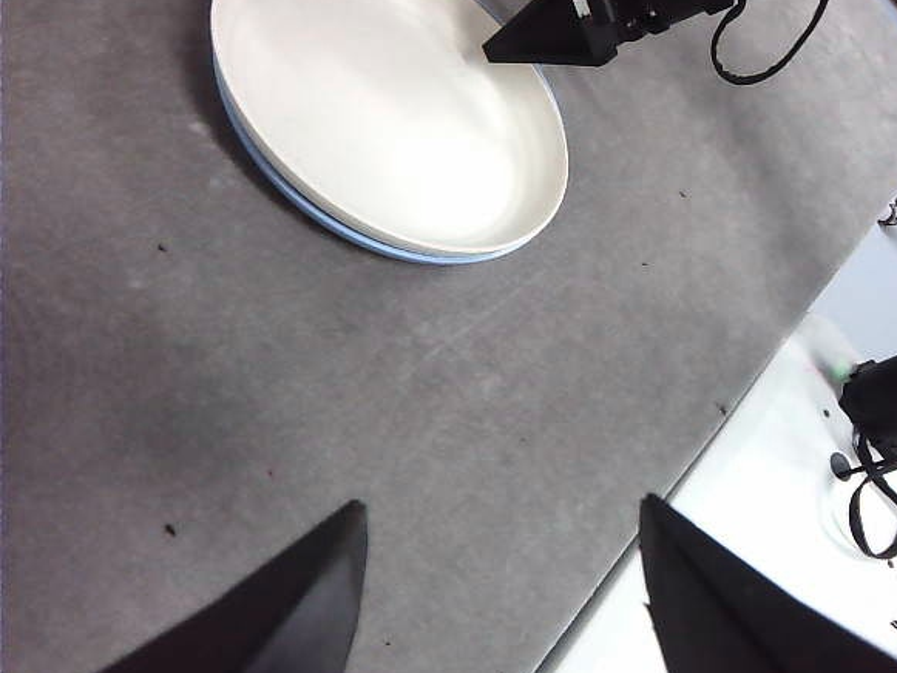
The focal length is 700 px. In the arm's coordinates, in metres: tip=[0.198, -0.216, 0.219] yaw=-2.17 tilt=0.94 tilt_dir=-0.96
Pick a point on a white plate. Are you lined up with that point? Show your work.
White plate: at (388, 108)
Where the gripper would land if lowered straight down: (293, 637)
Offset right in the picture ≈ 0.010 m
Offset up in the picture ≈ 0.276 m
Picture right, in the arm's axes = (cos(yaw), sin(yaw)) = (cos(-2.17), sin(-2.17)) = (-0.564, -0.826)
Picture up, in the arm's axes = (-sin(yaw), cos(yaw)) = (0.826, -0.564)
Move = offset right × picture right + offset up × picture up = 0.010 × (-0.564, -0.826) + 0.276 × (0.826, -0.564) = (0.222, -0.164) m
Goal = tip + move = (0.198, -0.216) + (0.222, -0.164) = (0.420, -0.380) m
Distance to move = √(0.222² + (-0.164)²) = 0.276 m
Lined up (within 0.02 m)? 0.276 ≥ 0.02, so no
